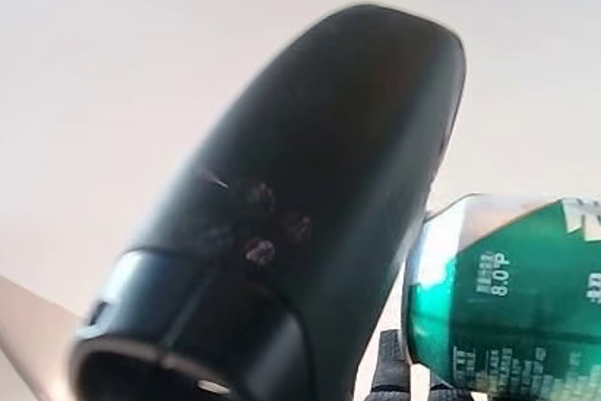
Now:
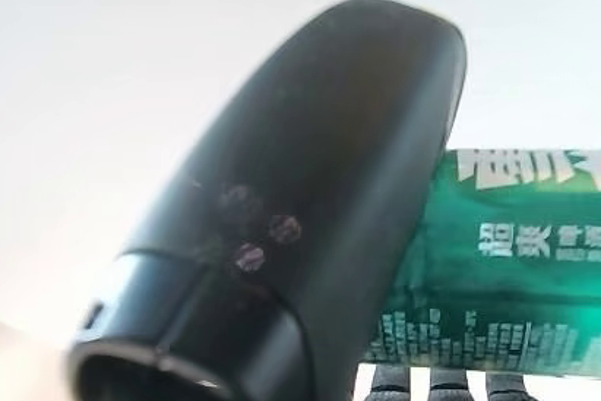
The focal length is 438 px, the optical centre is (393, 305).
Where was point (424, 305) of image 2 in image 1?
[530, 344]
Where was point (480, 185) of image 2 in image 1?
[588, 237]
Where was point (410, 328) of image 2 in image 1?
[514, 363]
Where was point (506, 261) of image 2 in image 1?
out of view
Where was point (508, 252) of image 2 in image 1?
out of view
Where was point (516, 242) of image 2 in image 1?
out of view
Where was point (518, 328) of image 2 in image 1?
out of view
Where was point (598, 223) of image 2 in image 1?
out of view
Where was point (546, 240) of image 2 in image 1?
out of view
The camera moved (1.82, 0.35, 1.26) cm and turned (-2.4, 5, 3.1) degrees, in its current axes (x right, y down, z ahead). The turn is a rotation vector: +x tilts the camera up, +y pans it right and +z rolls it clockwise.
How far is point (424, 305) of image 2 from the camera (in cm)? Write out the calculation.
Match in image 1: (530, 344)
Lens distortion: small
With the camera's turn undone = (530, 344) rotated by (2.4, -5, -3.1) degrees = (490, 319)
Disparity in x = 490 − 424 = 66 px
Pixels from centre = 490 − 393 = 97 px
Depth = (focal length × move right − pixels from centre × move ahead) / disparity = (438 × 1.82 − 97 × 1.26) / 66 = (797.16 − 122.22) / 66 = 674.94 / 66 = 10.2 cm
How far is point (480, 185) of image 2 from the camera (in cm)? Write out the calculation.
Match in image 1: (588, 237)
Lens distortion: small
With the camera's turn undone = (588, 237) rotated by (2.4, -5, -3.1) degrees = (541, 211)
Disparity in x = 541 − 480 = 61 px
Pixels from centre = 541 − 393 = 148 px
Depth = (focal length × move right − pixels from centre × move ahead) / disparity = (438 × 1.82 − 148 × 1.26) / 61 = (797.16 − 186.48) / 61 = 610.68 / 61 = 10.0 cm
